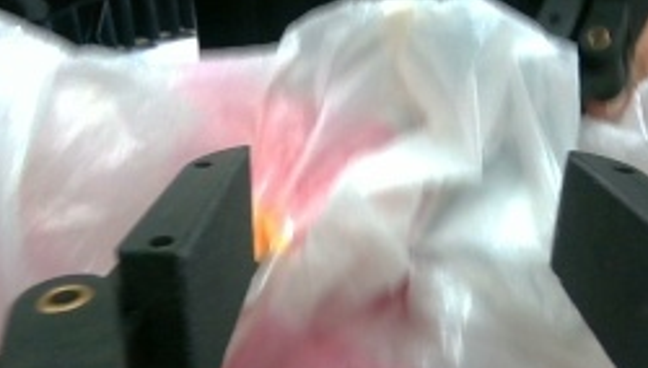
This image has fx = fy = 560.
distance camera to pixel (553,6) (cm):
16.3
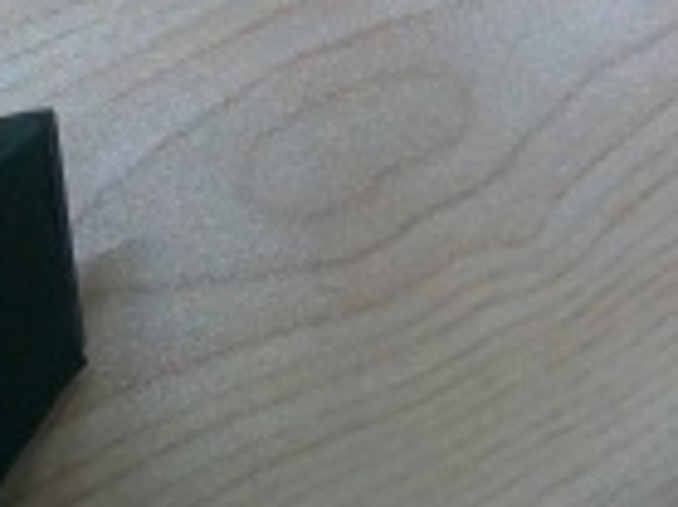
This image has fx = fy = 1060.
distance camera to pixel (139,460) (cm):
9.8
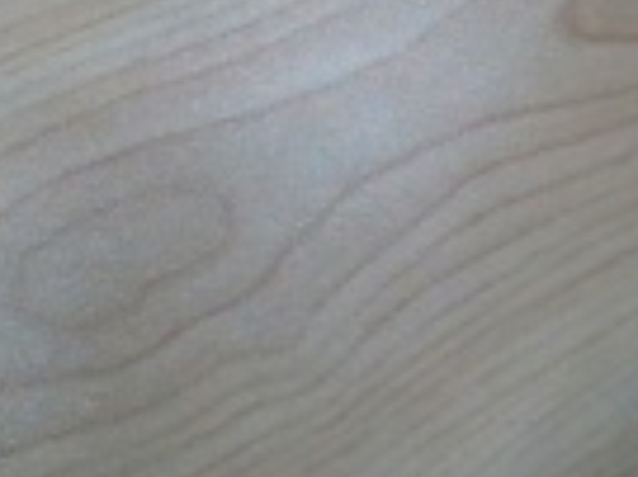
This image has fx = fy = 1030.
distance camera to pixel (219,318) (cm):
10.7
